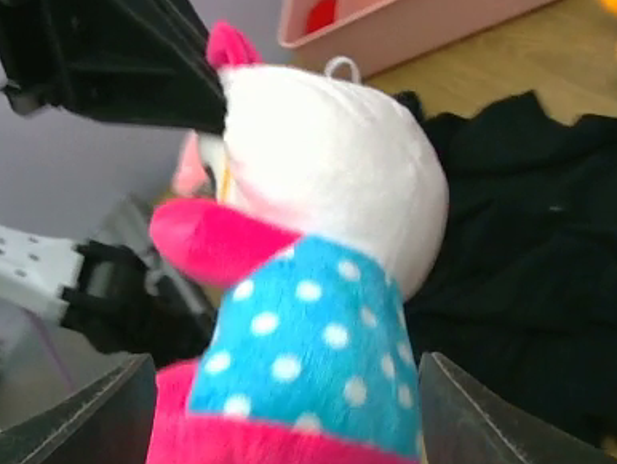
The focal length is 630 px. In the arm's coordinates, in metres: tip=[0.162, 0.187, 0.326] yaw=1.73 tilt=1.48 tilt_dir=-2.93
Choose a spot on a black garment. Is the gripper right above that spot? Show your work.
Black garment: pixel (528, 301)
Spot straight below the gripper: (395, 442)
Gap right in the picture ≈ 0.010 m
Gap up in the picture ≈ 0.168 m
Picture right, in the arm's axes = (cos(yaw), sin(yaw)) = (cos(1.73), sin(1.73)) = (-0.159, 0.987)
Picture up, in the arm's axes = (-sin(yaw), cos(yaw)) = (-0.987, -0.159)
Move = gap right · picture right + gap up · picture up = 0.010 · (-0.159, 0.987) + 0.168 · (-0.987, -0.159) = (-0.167, -0.017) m
Goal = tip + move = (0.162, 0.187) + (-0.167, -0.017) = (-0.005, 0.170) m
Distance to move = √((-0.167)² + (-0.017)²) = 0.168 m
Lined up (within 0.02 m)? 0.168 ≥ 0.02, so no
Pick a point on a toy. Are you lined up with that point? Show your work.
Toy: pixel (294, 418)
Spot straight below the gripper: (395, 442)
Gap right in the picture ≈ -0.019 m
Gap up in the picture ≈ 0.003 m
Picture right, in the arm's axes = (cos(yaw), sin(yaw)) = (cos(1.73), sin(1.73)) = (-0.159, 0.987)
Picture up, in the arm's axes = (-sin(yaw), cos(yaw)) = (-0.987, -0.159)
Move = gap right · picture right + gap up · picture up = -0.019 · (-0.159, 0.987) + 0.003 · (-0.987, -0.159) = (0.000, -0.019) m
Goal = tip + move = (0.162, 0.187) + (0.000, -0.019) = (0.162, 0.168) m
Distance to move = √(0.000² + (-0.019)²) = 0.019 m
Lined up (within 0.02 m)? 0.019 < 0.02, so yes
